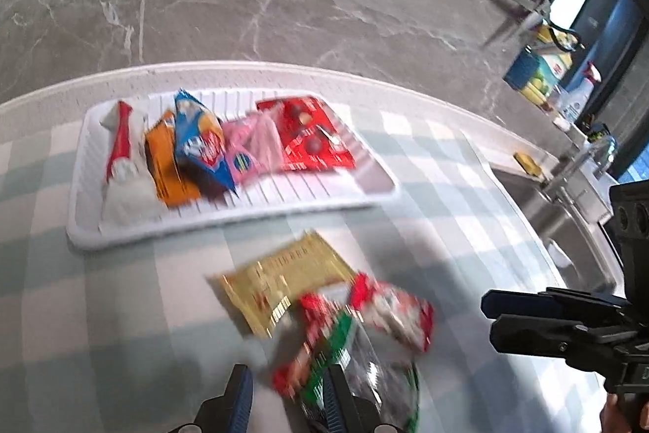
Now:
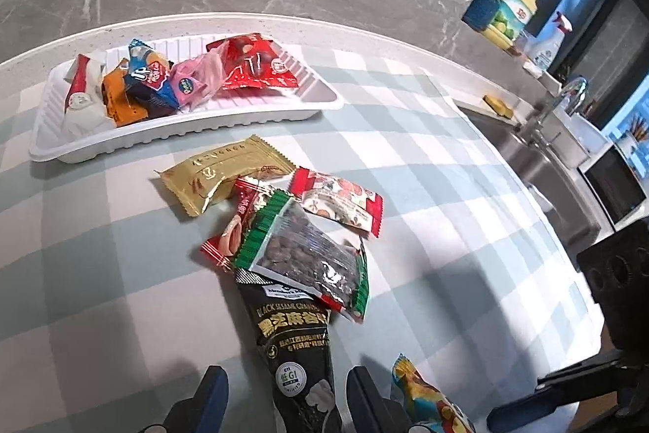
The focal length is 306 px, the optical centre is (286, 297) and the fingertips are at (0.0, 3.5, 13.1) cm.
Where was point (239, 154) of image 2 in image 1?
[302, 261]
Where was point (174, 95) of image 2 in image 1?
[230, 175]
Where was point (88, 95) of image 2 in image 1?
[133, 163]
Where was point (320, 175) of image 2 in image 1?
[378, 284]
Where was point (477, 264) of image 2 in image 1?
[507, 363]
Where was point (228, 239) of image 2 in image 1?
[297, 372]
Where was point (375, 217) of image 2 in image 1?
[426, 331]
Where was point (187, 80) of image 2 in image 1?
[243, 156]
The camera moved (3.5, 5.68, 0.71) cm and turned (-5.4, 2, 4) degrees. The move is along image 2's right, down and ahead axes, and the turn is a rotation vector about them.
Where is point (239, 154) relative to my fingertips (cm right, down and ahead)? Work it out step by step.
Match in image 1: (302, 261)
Lens distortion: too large to triangulate
Depth by eye ≈ 19.6 cm
Right of the camera ≈ -3.3 cm
Down from the camera ≈ -10.0 cm
Offset = (right, down, depth) - fingertips = (-3.3, -10.0, 19.6) - (0.0, 3.5, 13.1) = (-3.3, -13.5, 6.5) cm
Between the fingers? no
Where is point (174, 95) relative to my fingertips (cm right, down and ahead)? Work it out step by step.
Match in image 1: (230, 175)
Lens distortion: too large to triangulate
Depth by eye ≈ 19.8 cm
Right of the camera ≈ -9.2 cm
Down from the camera ≈ -16.6 cm
Offset = (right, down, depth) - fingertips = (-9.2, -16.6, 19.8) - (0.0, 3.5, 13.1) = (-9.2, -20.1, 6.7) cm
Between the fingers? no
